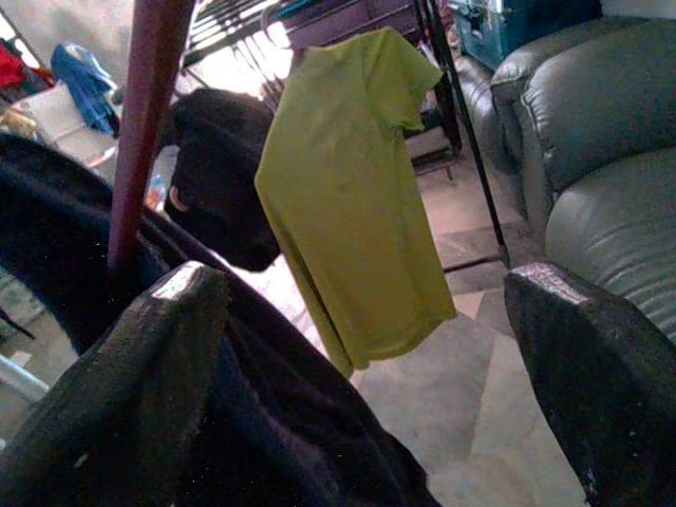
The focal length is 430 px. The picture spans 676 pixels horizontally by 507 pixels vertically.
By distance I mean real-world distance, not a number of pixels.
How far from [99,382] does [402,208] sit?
73.5cm

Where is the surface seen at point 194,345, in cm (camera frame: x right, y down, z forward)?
(-2.7, 1.9, 8.1)

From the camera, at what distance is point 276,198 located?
0.610 meters

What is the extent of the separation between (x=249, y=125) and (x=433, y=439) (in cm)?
70.6

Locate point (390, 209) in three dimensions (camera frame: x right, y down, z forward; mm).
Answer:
(94, -66, 750)

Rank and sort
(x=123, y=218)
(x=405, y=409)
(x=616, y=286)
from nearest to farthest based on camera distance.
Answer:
(x=123, y=218) < (x=616, y=286) < (x=405, y=409)

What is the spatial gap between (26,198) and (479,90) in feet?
3.893

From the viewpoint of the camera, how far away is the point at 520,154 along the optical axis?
0.969m

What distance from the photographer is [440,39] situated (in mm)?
1031

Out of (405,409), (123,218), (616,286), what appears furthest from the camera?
(405,409)

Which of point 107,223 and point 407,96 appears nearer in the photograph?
point 107,223

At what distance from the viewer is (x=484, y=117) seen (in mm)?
1023

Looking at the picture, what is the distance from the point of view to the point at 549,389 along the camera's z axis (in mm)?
84

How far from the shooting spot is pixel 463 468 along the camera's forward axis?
2.690 feet

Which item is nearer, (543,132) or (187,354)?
(187,354)

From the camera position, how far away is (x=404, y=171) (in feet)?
2.514

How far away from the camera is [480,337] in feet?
3.309

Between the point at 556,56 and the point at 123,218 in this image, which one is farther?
the point at 556,56

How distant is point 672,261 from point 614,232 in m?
0.083

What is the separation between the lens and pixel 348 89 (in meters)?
0.665

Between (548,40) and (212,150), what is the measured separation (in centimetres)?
67.9

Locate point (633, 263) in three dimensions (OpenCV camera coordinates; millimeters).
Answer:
(360, 20, 515)

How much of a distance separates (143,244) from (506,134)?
3.243ft
